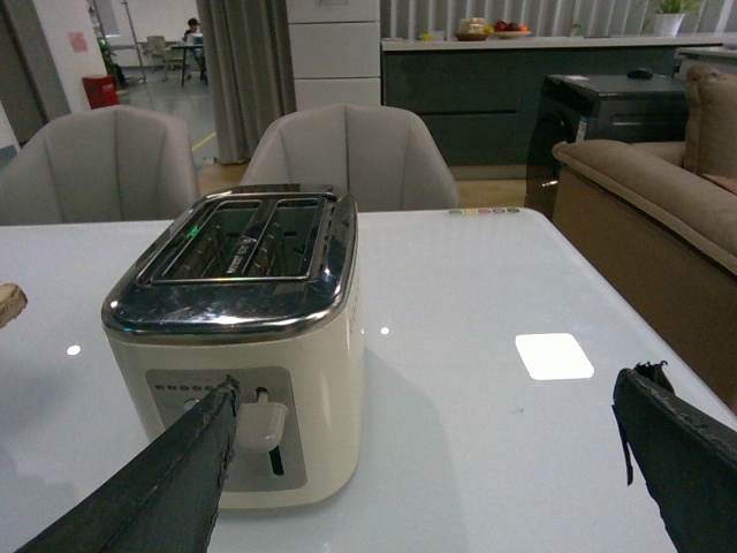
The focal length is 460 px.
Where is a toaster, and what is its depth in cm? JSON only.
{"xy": [243, 334], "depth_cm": 24.6}
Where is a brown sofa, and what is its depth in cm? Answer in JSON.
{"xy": [645, 196], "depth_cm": 121.2}
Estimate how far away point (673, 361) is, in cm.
49.6
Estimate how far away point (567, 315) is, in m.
0.580
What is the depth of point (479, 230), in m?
0.799
